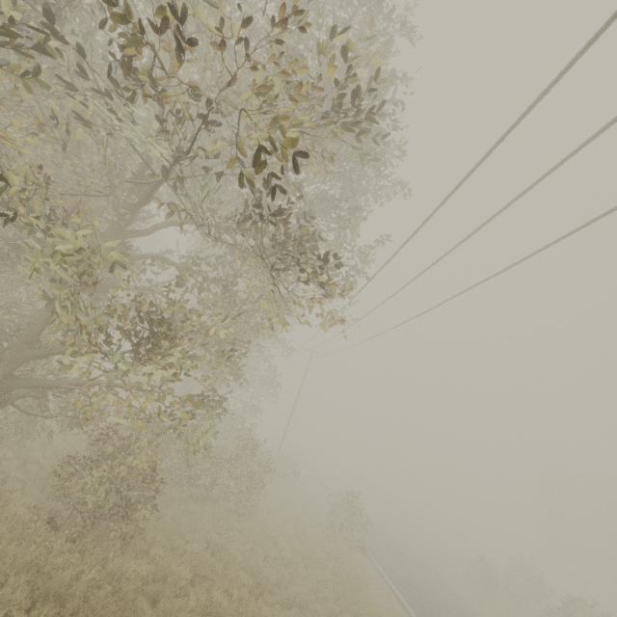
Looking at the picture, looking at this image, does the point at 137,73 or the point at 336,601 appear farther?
the point at 336,601

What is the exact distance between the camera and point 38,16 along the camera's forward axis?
12.5 feet

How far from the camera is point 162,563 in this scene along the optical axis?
8359mm

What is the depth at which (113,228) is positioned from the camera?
745cm

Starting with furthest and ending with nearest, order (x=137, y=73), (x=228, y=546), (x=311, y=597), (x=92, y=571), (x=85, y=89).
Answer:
(x=228, y=546) → (x=311, y=597) → (x=92, y=571) → (x=85, y=89) → (x=137, y=73)

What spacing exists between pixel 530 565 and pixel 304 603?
88.8ft

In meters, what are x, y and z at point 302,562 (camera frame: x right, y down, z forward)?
(-0.25, 10.12, 12.29)

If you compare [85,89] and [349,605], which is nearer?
[85,89]

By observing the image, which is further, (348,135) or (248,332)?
(248,332)

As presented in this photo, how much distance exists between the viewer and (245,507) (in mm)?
15203

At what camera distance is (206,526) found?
37.9 feet

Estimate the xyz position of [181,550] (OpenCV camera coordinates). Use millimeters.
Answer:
(-4052, 7749, 9859)

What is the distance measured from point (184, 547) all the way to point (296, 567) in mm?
5054

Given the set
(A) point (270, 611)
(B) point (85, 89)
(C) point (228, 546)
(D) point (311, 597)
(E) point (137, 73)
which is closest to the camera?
(E) point (137, 73)

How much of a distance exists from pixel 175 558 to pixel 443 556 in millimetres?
29880

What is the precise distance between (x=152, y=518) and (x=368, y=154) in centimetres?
1331

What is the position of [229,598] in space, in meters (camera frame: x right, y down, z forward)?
(-2.18, 8.04, 8.56)

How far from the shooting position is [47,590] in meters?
5.95

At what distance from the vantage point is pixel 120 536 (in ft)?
27.3

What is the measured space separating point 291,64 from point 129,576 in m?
10.8
